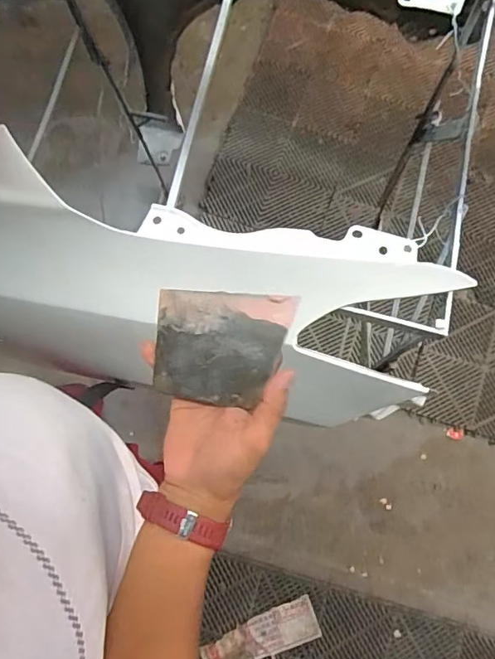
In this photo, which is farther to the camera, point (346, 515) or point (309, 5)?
point (309, 5)

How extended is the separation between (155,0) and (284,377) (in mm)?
958

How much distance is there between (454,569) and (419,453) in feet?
1.116

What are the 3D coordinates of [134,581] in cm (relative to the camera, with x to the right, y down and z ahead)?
(-8.9, 20.0, 38.6)

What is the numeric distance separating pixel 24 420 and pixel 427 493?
4.340 feet

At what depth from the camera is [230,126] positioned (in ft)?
5.554

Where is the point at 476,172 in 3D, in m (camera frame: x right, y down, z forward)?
(0.744, -0.507, 1.653)

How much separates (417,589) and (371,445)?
0.420m

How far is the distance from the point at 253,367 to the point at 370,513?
1.185 metres

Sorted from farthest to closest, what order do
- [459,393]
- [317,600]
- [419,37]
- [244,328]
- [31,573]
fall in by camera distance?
[459,393] > [317,600] > [419,37] > [244,328] > [31,573]

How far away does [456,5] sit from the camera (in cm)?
66.7

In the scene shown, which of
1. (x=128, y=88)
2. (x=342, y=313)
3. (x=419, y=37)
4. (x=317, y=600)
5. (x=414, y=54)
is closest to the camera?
(x=342, y=313)

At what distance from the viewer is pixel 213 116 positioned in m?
1.693

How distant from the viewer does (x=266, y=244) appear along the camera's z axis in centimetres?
56.3

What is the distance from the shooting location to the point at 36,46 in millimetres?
1791

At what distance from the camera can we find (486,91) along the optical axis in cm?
170.6

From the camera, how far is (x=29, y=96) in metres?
1.687

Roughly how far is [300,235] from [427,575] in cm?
125.3

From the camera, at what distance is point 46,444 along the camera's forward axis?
42.8 cm

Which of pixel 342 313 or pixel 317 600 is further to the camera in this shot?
pixel 317 600

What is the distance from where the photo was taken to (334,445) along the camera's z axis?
1465 millimetres

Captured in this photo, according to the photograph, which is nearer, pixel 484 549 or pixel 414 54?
pixel 484 549

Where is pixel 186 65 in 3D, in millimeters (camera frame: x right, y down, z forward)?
(-195, -839, 1647)
